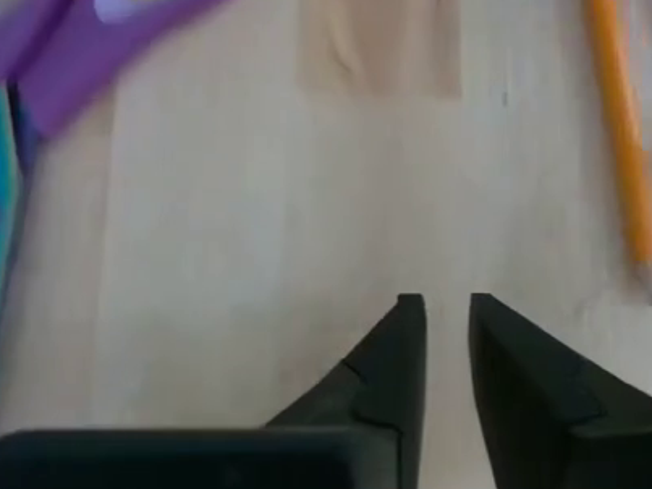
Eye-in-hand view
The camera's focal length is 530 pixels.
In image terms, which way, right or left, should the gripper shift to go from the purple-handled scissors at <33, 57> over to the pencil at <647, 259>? right
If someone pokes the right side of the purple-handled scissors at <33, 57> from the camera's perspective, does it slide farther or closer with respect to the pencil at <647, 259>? farther
